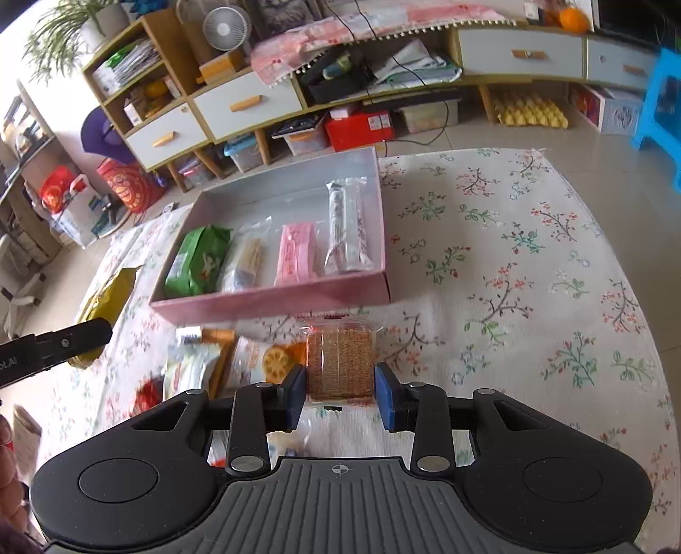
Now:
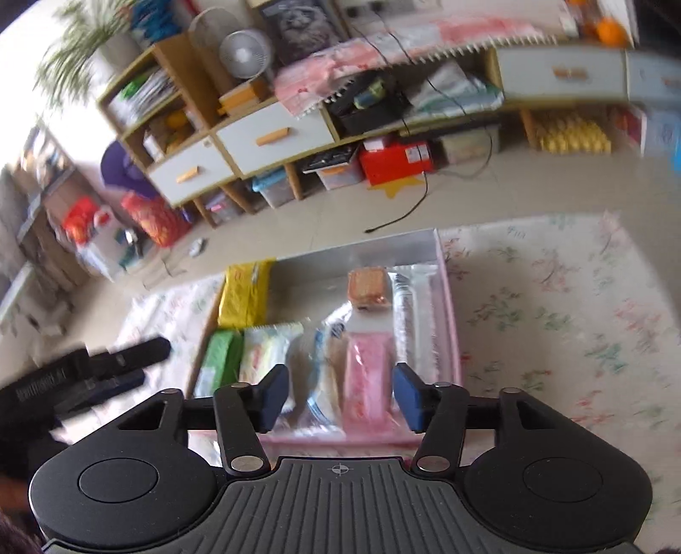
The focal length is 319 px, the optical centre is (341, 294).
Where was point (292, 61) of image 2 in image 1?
[269, 36]
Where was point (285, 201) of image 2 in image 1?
[254, 166]
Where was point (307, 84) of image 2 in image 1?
[281, 56]
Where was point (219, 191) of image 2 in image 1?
[192, 157]
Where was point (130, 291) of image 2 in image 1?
[100, 255]
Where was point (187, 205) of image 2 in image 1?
[161, 170]
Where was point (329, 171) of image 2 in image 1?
[296, 137]
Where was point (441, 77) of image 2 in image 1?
[404, 54]
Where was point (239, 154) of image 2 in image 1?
[213, 119]
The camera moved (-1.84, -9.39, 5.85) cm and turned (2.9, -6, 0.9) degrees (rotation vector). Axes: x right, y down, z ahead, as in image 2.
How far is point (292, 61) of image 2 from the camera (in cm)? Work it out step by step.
Same point in image 1: (269, 36)
Lens distortion: too large to triangulate
Depth by eye: about 88.4 cm
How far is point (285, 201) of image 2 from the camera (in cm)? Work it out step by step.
Same point in image 1: (254, 166)
Lens distortion: too large to triangulate
Depth by eye: about 116.6 cm
